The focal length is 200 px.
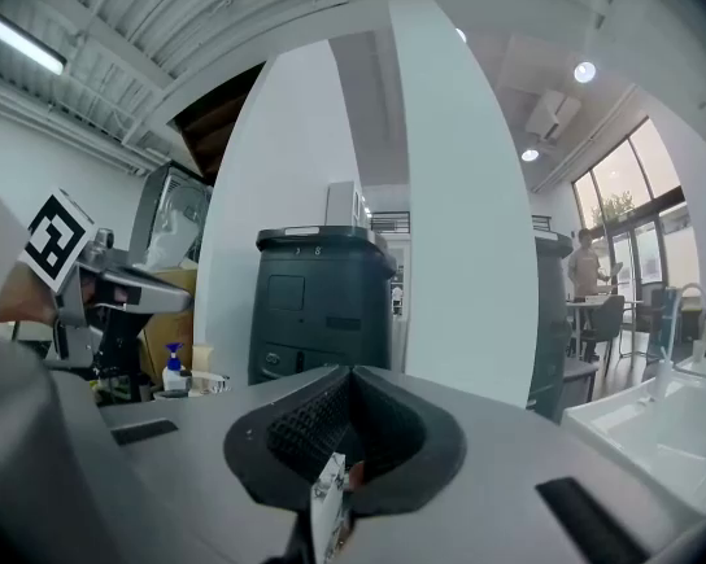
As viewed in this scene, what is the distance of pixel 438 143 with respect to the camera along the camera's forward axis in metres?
0.294

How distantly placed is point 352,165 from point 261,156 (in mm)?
2358

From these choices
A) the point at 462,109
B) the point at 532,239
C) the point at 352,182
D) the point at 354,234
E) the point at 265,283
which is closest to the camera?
the point at 532,239

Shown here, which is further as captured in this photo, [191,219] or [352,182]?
[352,182]

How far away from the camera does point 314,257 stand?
69.2cm

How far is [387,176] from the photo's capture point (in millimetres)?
4808

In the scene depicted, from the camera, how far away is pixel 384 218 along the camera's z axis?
6013 millimetres

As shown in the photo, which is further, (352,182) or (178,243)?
(352,182)

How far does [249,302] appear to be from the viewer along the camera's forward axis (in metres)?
0.949

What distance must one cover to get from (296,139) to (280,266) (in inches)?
45.10

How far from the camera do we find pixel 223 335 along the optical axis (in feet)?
2.566

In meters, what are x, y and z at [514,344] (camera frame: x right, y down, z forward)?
(0.249, 0.099, 0.248)

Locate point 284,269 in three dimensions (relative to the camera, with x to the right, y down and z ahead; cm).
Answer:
(-25.7, -4.8, 71.3)

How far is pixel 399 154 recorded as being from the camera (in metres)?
4.014

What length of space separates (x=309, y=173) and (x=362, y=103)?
103.93 inches

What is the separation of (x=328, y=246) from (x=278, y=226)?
0.653 m

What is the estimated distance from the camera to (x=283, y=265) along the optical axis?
71.7 centimetres

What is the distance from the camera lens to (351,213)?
1.853m

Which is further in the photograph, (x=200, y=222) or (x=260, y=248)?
(x=200, y=222)

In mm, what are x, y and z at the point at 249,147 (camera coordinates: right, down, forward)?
(-540, -702, 824)

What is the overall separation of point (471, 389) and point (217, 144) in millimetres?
2732

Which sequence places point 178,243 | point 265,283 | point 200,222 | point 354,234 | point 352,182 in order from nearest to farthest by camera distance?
point 354,234
point 265,283
point 178,243
point 200,222
point 352,182

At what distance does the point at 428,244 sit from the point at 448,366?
7.47 inches
